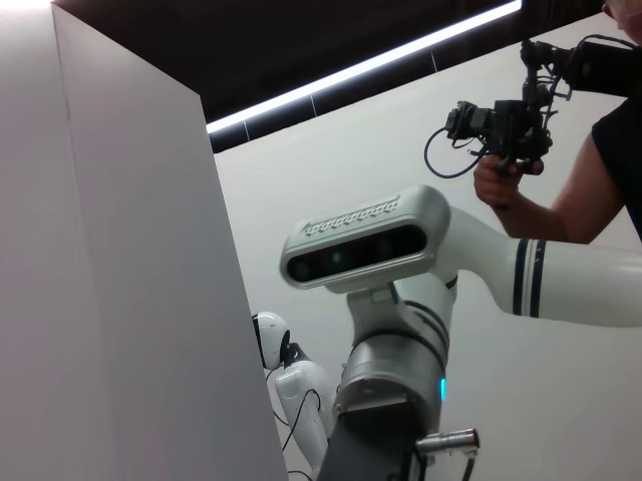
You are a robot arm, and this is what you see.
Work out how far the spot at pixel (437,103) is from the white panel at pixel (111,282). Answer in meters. Somewhere around 2.193 m.
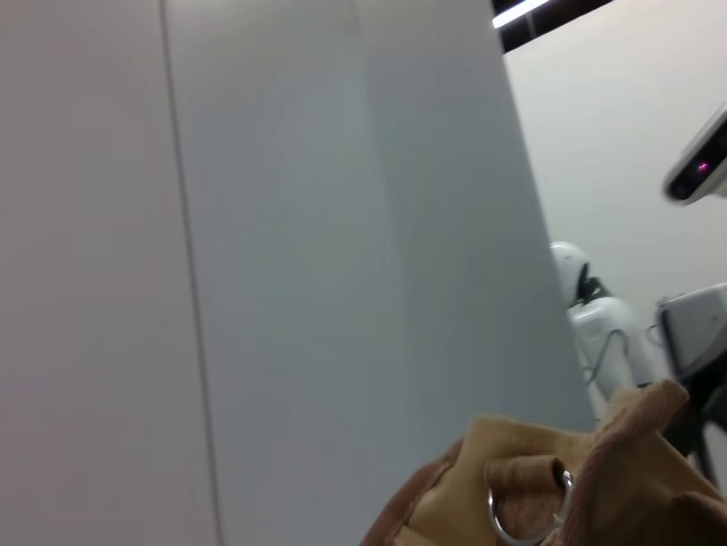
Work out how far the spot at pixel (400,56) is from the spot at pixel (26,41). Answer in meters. Somewhere around 0.669 m.
